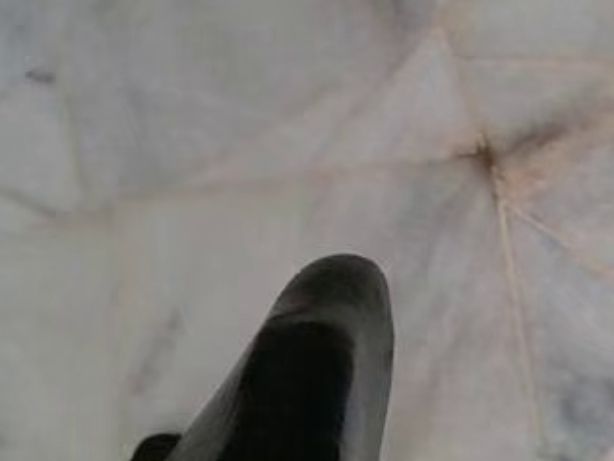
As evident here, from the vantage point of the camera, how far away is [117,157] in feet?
2.673

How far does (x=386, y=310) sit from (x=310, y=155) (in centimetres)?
65.5

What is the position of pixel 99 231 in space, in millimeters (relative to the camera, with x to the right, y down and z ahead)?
(-198, 2, 796)

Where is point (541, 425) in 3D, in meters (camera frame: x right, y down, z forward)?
(0.195, 0.163, 0.629)

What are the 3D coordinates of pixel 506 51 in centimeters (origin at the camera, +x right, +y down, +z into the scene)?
(18.9, -17.0, 72.3)

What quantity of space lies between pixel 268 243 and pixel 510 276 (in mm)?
226

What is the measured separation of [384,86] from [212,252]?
8.95 inches

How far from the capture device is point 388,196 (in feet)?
2.361

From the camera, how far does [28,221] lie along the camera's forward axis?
0.825 m

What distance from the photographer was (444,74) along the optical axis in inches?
28.95

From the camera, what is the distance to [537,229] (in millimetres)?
673

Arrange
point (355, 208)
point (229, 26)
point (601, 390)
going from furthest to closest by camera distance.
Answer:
point (229, 26)
point (355, 208)
point (601, 390)

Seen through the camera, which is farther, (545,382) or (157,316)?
(157,316)

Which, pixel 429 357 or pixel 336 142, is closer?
pixel 429 357

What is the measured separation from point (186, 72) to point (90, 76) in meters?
0.109

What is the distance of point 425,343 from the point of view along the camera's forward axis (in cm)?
67.5

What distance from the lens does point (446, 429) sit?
2.135ft

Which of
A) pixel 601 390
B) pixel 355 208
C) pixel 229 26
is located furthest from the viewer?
pixel 229 26

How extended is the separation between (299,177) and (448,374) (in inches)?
9.18

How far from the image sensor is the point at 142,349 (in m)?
0.751

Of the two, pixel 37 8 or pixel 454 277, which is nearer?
pixel 454 277

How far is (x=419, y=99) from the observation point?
73.6 cm

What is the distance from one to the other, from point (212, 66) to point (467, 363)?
396 millimetres
